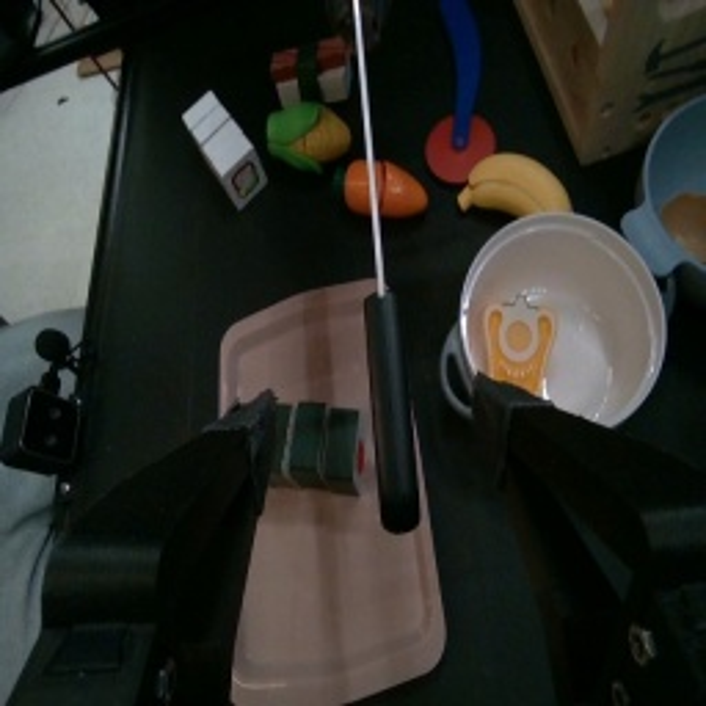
1. The spot at (390, 575) to the pink tray near (277, 594), how far?
About 8.3 cm
2. How far does the camera sit from the white bowl?
About 30.4 cm
3. From the camera, how far is the spot at (180, 481)?
About 9.0 cm
4. Tell me the distance from the viewpoint to the banana.
About 34.1 cm
5. For the log: distance between the spot at (136, 379) and the spot at (503, 257)?
About 33.8 cm
6. At which pixel can you see the small white carton, and how far away, in centimeters?
(222, 147), 43.8 cm
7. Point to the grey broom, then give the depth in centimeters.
No grey broom visible
